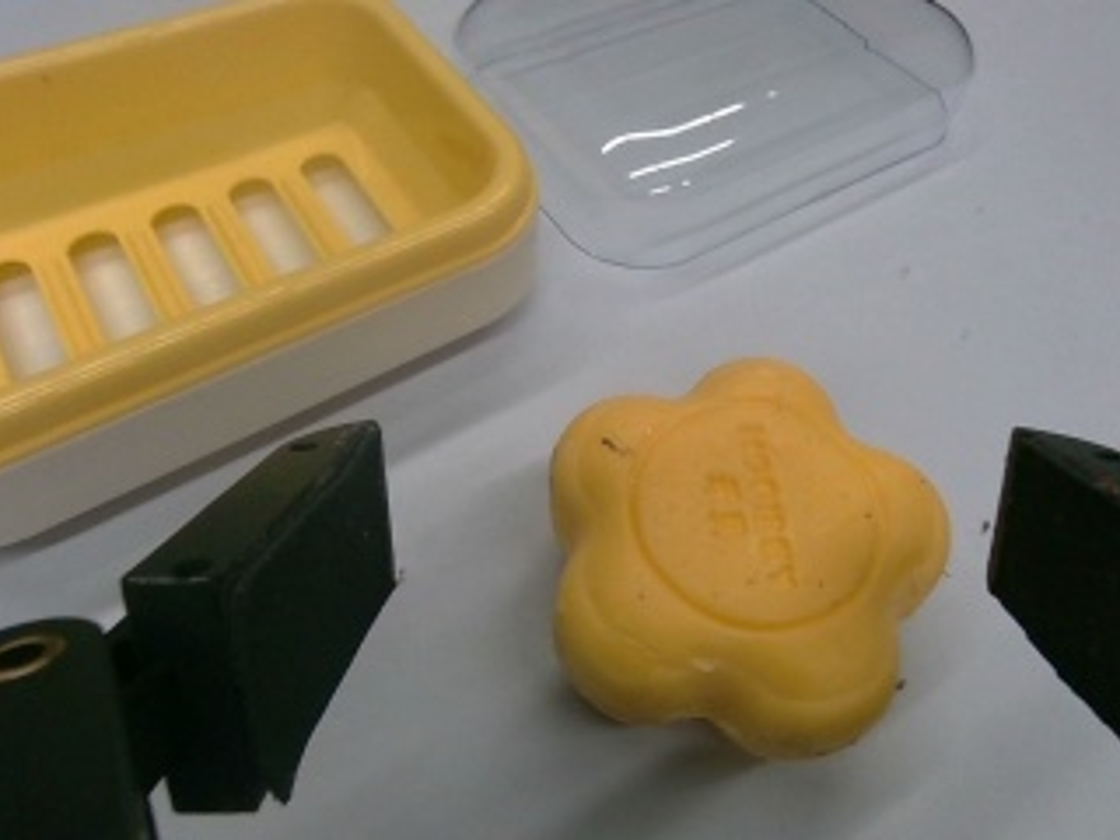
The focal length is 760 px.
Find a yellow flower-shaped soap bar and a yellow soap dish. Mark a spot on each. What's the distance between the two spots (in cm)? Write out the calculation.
Yellow flower-shaped soap bar: pixel (750, 554), depth ≈ 10.7 cm
Yellow soap dish: pixel (152, 264), depth ≈ 16.2 cm
Gap in the image plane ≈ 13.0 cm
Depth gap = 16.2 - 10.7 = 5.5 cm
Distance = √(gap in the image plane² + depth gap²) = √(13.0² + 5.5²) = 14.1 cm
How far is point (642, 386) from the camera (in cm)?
16.5
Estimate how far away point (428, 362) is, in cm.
16.5
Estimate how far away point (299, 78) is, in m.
0.182
